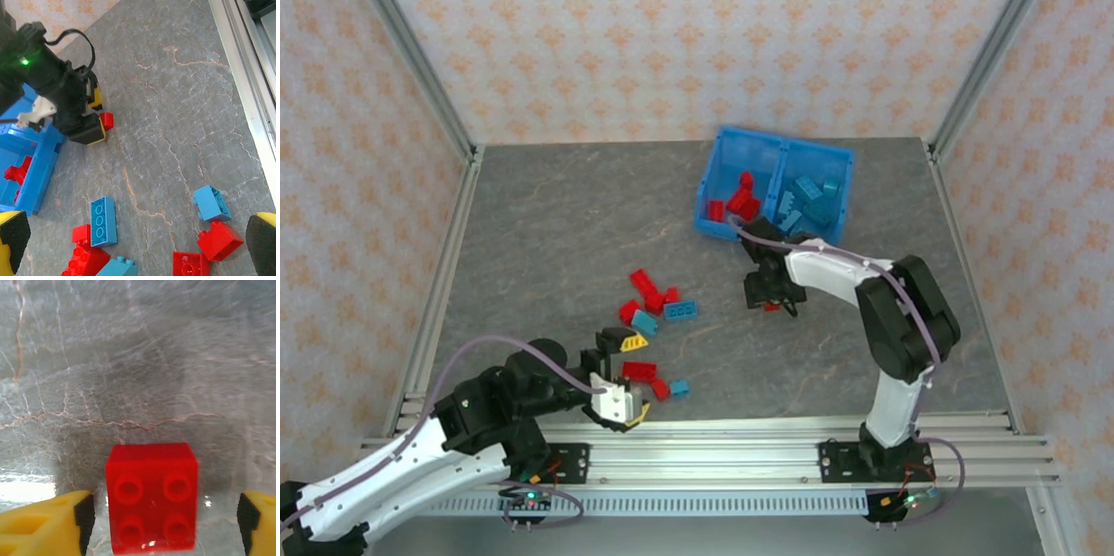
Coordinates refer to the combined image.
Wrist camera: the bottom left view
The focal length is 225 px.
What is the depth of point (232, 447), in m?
0.098
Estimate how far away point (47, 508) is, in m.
0.073
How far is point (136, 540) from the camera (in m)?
0.078
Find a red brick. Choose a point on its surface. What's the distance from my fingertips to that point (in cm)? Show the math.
Where the fingertips would meet: pixel (165, 500), depth: about 9.3 cm
Red brick: pixel (150, 496), depth: about 7.7 cm
Forward = object depth - fingertip depth = 7.7 - 9.3 = -1.6 cm
Right of the fingertips: about -0.5 cm
Down from the fingertips: about -0.8 cm
Distance = sqrt(forward^2 + right^2 + down^2) = sqrt((-1.6)^2 + (-0.5)^2 + (-0.8)^2) = 1.9 cm
